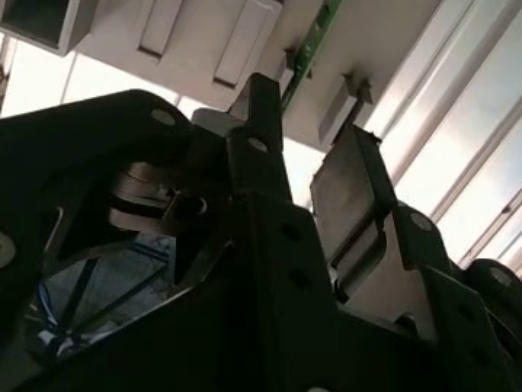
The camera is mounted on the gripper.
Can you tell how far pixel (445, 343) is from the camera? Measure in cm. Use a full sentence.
The camera sees pixel (445, 343) at a depth of 8.8 centimetres.

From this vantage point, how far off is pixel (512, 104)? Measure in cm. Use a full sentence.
The camera sees pixel (512, 104) at a depth of 32.4 centimetres.

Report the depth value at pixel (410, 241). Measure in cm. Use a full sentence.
Seen from the camera, pixel (410, 241) lies at a depth of 11.9 centimetres.

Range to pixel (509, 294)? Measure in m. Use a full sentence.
The camera is separated from pixel (509, 294) by 0.119 metres.

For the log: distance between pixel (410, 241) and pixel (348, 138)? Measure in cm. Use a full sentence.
The estimated distance from pixel (348, 138) to pixel (410, 241) is 4.5 centimetres.

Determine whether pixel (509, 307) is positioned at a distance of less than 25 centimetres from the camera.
Yep

